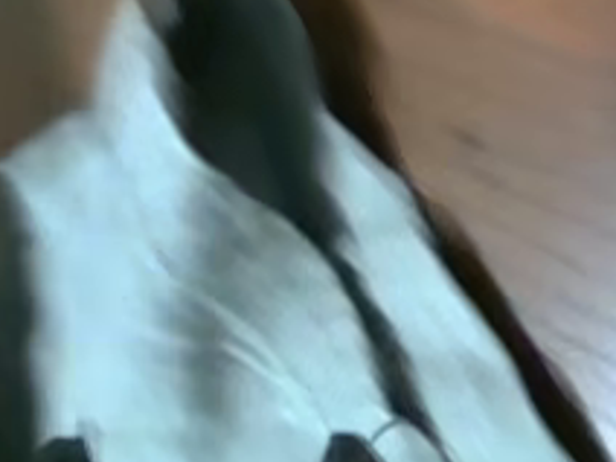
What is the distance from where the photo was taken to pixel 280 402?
0.17 meters

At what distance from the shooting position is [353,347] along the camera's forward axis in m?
0.15

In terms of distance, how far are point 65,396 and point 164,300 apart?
0.144ft

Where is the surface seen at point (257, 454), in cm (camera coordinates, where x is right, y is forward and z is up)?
(-1.0, 17.1, -4.0)

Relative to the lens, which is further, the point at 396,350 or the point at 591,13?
the point at 396,350

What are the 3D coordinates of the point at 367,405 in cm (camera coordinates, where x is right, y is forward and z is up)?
(0.9, 15.1, -2.7)

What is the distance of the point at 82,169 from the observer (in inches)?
7.24

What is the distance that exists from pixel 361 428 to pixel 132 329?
0.175 ft

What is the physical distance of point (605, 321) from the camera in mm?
121

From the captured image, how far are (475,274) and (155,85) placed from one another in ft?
0.20

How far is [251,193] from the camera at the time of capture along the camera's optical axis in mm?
161

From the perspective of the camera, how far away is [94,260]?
186 mm

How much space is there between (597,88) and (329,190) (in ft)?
0.15

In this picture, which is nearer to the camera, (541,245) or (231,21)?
(541,245)

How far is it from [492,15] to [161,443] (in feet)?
0.34

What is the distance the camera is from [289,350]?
0.527 feet

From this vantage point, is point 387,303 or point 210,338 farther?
point 210,338

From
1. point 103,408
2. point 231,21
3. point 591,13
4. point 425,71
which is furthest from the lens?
point 103,408

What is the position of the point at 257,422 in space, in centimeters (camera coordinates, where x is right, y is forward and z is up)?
(-0.9, 16.9, -3.4)

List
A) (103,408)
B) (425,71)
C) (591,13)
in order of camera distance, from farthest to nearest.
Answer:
(103,408)
(425,71)
(591,13)

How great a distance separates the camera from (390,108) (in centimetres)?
14.2

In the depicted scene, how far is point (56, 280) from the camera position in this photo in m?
0.20

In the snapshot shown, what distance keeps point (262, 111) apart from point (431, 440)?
0.06 m
